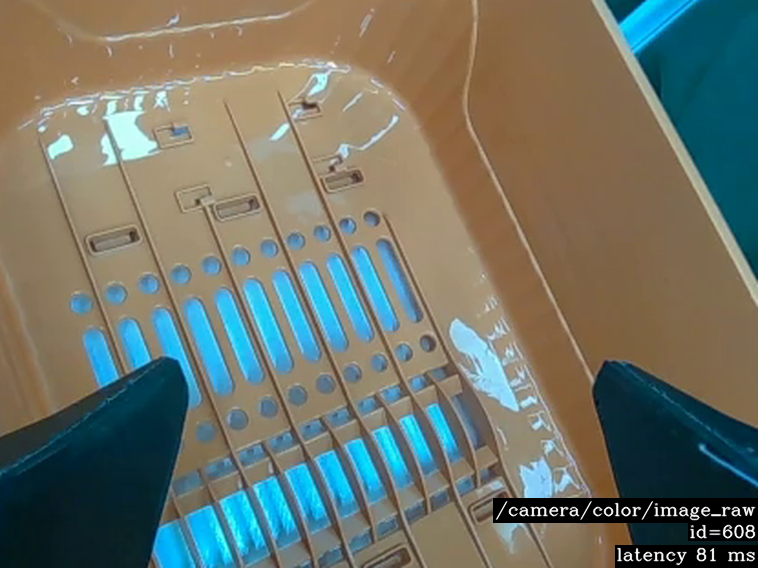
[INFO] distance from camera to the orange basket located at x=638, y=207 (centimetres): 31.7
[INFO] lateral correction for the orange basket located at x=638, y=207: right
